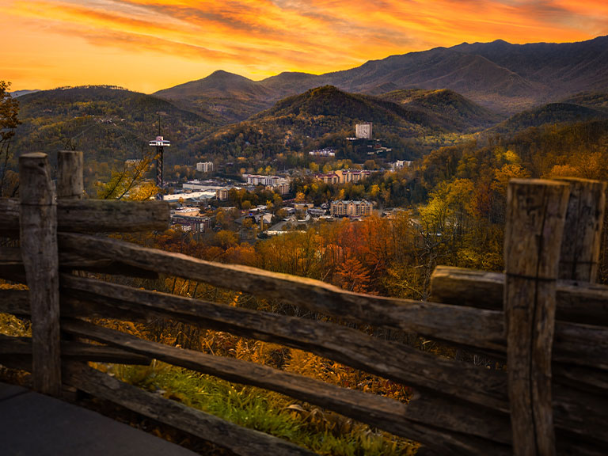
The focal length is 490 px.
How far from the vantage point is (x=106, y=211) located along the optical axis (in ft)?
8.63

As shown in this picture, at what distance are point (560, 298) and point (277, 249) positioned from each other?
35.3 meters

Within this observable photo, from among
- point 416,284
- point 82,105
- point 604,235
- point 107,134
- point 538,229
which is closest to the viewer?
point 538,229

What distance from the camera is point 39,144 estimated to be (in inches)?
1471

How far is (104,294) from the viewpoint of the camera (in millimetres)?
2688

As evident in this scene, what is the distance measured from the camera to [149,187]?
50.4 ft

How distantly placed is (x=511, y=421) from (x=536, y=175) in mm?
49058

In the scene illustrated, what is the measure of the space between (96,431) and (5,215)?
1345 millimetres

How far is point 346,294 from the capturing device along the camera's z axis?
204 centimetres

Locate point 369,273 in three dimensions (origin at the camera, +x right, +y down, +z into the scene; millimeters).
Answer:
(5199, 3624, 38688)

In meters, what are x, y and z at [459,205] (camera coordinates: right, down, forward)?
(14.93, -2.17, 46.66)

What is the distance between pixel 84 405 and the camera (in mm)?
2746

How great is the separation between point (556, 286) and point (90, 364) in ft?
8.97

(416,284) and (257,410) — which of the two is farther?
(416,284)

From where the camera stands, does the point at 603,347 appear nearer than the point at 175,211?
Yes

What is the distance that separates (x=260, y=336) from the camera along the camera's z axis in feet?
7.66

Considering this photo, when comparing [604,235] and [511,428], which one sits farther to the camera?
[604,235]

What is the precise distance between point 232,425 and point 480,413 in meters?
1.14

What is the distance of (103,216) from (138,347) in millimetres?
752

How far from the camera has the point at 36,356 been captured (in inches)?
108

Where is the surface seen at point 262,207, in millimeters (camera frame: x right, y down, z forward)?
(-6152, -3106, 71938)

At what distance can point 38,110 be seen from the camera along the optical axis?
216ft

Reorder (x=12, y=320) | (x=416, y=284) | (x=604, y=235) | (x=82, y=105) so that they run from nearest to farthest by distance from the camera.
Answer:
(x=12, y=320) → (x=604, y=235) → (x=416, y=284) → (x=82, y=105)
